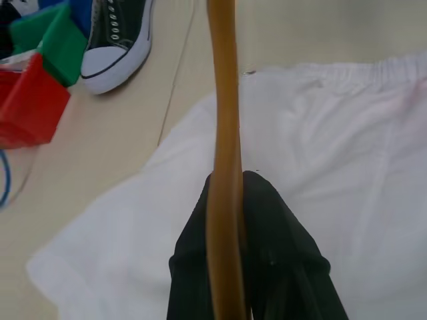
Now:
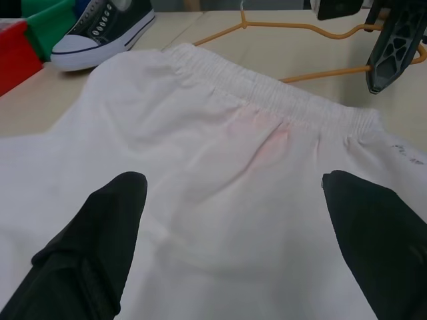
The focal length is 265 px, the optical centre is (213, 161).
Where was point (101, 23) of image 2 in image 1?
[112, 23]
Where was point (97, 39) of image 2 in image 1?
[120, 44]
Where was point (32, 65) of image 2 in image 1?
[60, 98]
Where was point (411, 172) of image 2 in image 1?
out of view
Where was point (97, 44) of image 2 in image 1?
[124, 50]
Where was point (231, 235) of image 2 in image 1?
out of view
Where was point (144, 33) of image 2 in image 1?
[154, 16]
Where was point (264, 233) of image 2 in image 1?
out of view
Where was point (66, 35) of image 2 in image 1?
[86, 52]
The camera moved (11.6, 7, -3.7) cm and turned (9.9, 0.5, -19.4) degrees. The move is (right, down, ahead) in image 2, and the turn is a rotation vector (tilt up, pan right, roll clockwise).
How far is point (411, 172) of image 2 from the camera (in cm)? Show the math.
Match in image 1: out of view, so can't triangulate
Depth ≈ 18.8 cm
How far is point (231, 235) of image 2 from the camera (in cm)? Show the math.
Match in image 1: out of view, so can't triangulate
Depth ≈ 17.6 cm
